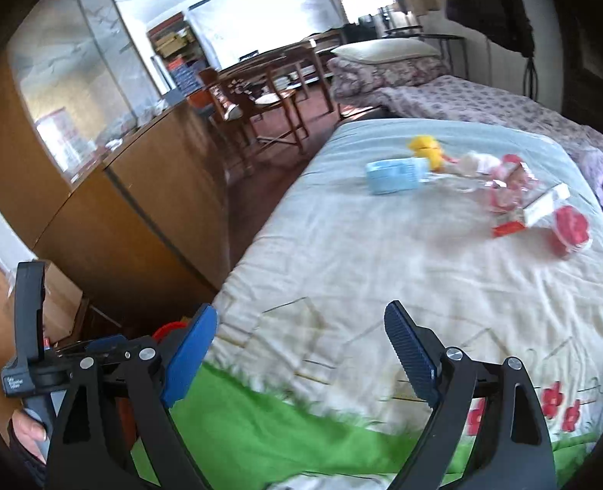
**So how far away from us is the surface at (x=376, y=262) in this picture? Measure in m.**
about 0.208 metres

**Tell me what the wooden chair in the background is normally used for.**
It is normally used for sitting on.

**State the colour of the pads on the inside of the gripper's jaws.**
blue

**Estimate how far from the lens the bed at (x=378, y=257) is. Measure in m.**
about 0.210 metres

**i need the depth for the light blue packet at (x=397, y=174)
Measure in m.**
about 0.238 metres

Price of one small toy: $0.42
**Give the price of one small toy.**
$0.42

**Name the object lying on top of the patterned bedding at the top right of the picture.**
a pillow

